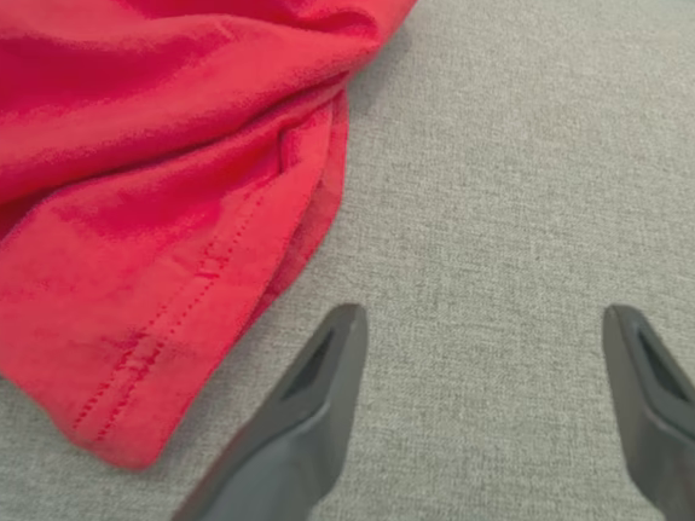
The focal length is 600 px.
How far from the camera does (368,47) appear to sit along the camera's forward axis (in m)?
0.197

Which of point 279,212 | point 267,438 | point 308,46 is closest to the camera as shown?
point 267,438

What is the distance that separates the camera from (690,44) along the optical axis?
303 mm

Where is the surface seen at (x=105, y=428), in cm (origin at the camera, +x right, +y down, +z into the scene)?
(-5.1, 3.6, 13.6)

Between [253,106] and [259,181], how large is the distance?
0.022 metres

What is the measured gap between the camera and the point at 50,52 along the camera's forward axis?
0.172 metres

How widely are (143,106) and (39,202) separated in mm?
36

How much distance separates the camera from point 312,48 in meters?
0.189

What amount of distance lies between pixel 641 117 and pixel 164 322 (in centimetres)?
20.7

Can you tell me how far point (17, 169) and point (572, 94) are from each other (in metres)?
0.200

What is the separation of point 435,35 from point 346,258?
131 millimetres

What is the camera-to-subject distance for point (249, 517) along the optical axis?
0.224 feet

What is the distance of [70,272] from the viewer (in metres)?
0.155

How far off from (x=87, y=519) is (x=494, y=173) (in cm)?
15.7

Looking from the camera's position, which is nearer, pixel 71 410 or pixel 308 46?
pixel 71 410

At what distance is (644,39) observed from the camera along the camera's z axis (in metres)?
0.295

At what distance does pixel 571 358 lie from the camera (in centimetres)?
16.8

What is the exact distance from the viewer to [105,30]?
0.183 meters

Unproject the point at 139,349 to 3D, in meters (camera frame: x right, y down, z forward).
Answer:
(-0.044, 0.020, 0.138)

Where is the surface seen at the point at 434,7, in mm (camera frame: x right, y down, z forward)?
(41, -118, 279)

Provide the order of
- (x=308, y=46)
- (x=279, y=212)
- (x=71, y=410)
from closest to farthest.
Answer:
1. (x=71, y=410)
2. (x=279, y=212)
3. (x=308, y=46)

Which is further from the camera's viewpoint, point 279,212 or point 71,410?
point 279,212

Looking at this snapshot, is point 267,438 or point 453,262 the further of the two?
point 453,262
